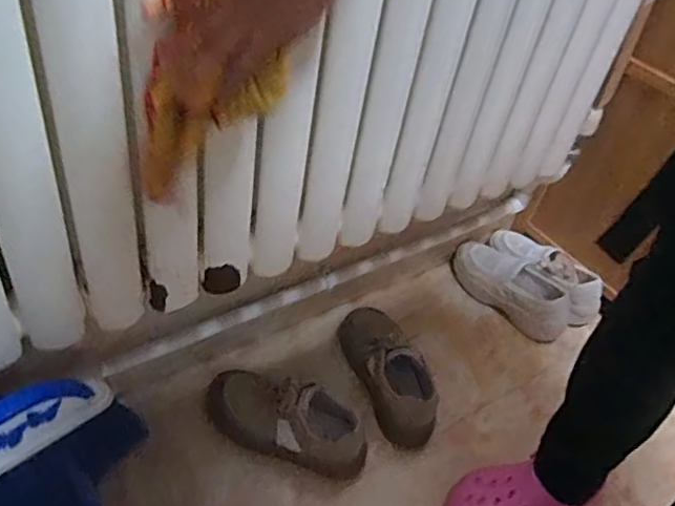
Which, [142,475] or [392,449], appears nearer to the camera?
[142,475]

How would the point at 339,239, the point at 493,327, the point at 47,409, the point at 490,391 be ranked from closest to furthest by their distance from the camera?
1. the point at 47,409
2. the point at 339,239
3. the point at 490,391
4. the point at 493,327

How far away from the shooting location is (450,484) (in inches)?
35.31

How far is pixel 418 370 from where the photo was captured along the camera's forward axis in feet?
2.997

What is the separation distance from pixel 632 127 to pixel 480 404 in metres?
0.526

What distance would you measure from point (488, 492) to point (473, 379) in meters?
0.234

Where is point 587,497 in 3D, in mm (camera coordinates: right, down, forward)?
(341, 335, 849)

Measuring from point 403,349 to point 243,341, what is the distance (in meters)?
0.276

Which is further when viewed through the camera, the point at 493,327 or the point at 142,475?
the point at 493,327

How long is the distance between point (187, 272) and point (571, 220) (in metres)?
0.802

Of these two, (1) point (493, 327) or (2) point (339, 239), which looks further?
(1) point (493, 327)

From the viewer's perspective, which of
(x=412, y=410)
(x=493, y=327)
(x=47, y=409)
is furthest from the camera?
(x=493, y=327)

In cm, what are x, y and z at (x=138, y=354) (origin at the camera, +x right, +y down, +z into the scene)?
(-27.9, 14.2, 83.2)

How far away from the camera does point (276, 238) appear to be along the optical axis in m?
0.748

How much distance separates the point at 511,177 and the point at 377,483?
0.509m

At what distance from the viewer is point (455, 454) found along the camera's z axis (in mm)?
934

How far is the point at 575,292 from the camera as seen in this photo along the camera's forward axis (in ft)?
3.672

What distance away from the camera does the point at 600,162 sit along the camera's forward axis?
115.1 centimetres

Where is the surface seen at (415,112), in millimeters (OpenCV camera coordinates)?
(97, -176, 776)

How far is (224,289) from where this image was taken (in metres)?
0.741

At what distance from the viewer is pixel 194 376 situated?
958 millimetres

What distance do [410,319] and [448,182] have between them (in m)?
0.324

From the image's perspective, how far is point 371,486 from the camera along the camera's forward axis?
0.881 m
